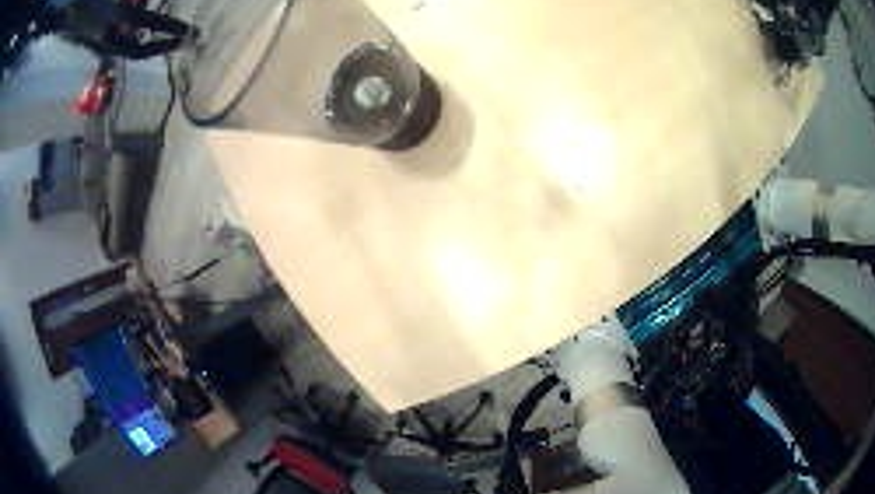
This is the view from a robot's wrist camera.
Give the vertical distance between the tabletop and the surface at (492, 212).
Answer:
Its height is 0.0 centimetres.
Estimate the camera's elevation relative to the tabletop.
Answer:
The camera is at 33.2 centimetres.
